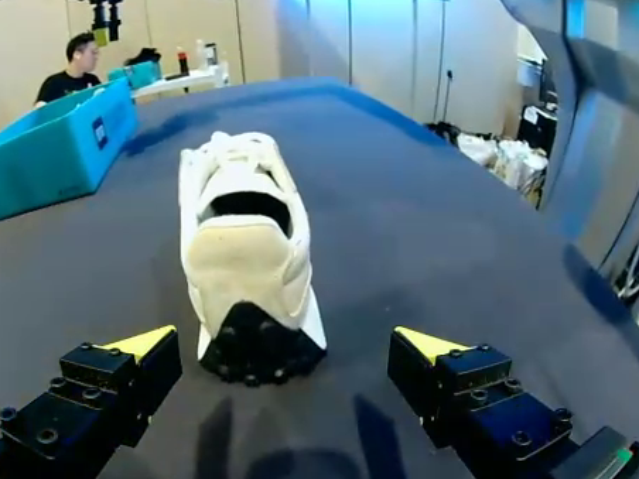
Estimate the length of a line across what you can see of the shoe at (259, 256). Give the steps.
True size ≈ 7.0 cm
Opposite edges: (182, 267), (310, 249)
Size in the image = √((310 − 182)² + (267 − 249)²) = 129 px
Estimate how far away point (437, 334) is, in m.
0.205
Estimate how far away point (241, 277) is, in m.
0.140
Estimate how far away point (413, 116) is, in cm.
231.3
